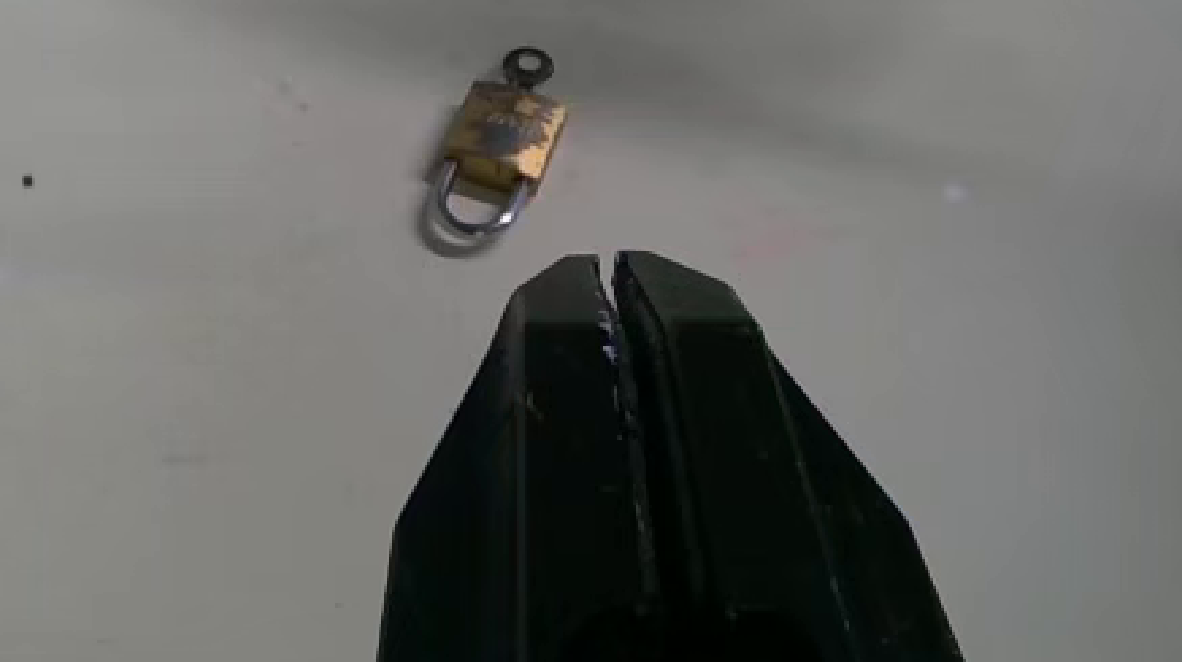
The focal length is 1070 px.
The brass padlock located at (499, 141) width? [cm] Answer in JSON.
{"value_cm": 2.2}
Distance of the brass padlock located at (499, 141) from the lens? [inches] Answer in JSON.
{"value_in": 9.0}
